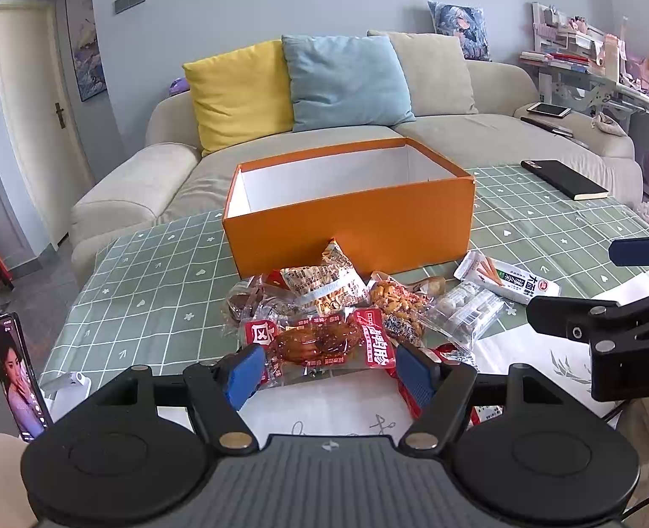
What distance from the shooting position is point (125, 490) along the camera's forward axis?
0.124ft

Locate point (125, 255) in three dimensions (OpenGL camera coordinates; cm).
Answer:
(-39.8, 2.1, -54.3)

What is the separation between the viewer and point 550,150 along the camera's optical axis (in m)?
0.755

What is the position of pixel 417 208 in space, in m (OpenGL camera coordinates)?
(0.104, 0.062, -0.341)

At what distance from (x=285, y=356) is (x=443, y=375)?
18.9 centimetres

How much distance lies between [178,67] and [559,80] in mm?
2028

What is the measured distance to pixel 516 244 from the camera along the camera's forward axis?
406 millimetres

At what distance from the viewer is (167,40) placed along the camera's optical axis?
1.076m

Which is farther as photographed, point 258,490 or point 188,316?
point 188,316

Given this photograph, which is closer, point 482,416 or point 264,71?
point 482,416

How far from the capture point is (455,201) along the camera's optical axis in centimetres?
34.3

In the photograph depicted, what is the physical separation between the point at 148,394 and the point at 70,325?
1.572 ft

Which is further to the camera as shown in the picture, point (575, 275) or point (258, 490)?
point (575, 275)

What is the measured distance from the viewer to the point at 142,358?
322 millimetres

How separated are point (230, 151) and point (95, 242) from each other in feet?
1.747

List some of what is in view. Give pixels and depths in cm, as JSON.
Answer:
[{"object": "bench", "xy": [128, 283], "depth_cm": 45.6}, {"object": "empty orange box", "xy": [349, 215], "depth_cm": 33.3}]

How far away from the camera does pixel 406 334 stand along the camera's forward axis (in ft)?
0.972

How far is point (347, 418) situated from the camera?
245 millimetres
